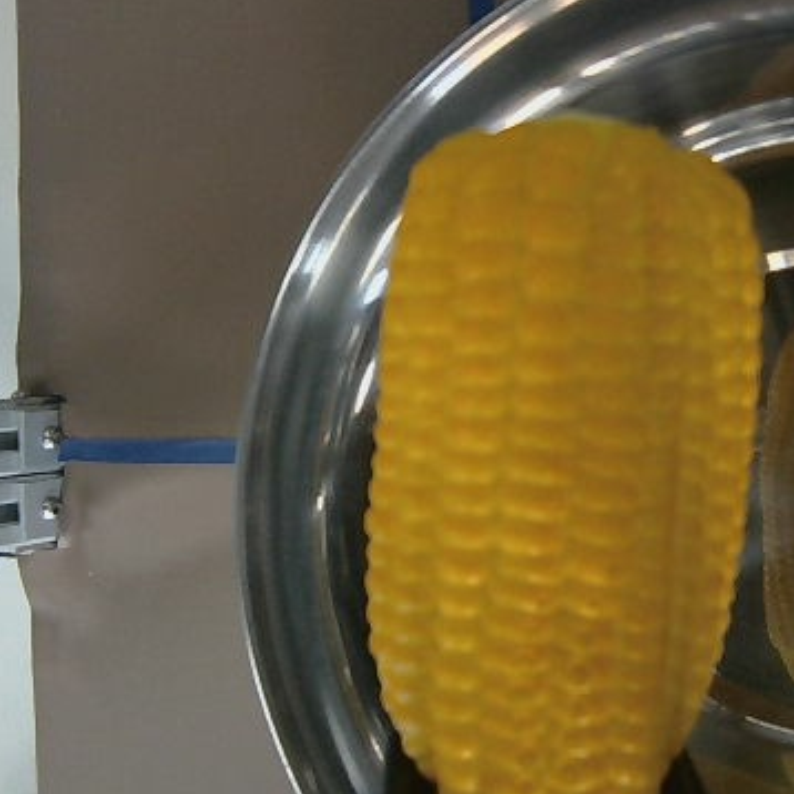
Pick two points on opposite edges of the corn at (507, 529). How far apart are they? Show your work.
Physical size ≈ 5.2 cm
Edge pixels: (366, 518), (740, 548)
Size in pixels = √((740 − 366)² + (548 − 518)²) = 375 px
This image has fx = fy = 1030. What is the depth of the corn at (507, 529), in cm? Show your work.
Distance from the camera = focal length × physical size / size in pixels = 1030 × 5.2 / 375 = 14.3 cm
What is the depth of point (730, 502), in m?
0.141
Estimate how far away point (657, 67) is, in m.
0.220
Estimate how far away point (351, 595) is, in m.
0.259
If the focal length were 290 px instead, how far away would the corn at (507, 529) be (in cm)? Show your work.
Distance from the camera = focal length × physical size / size in pixels = 290 × 5.2 / 375 = 4.0 cm
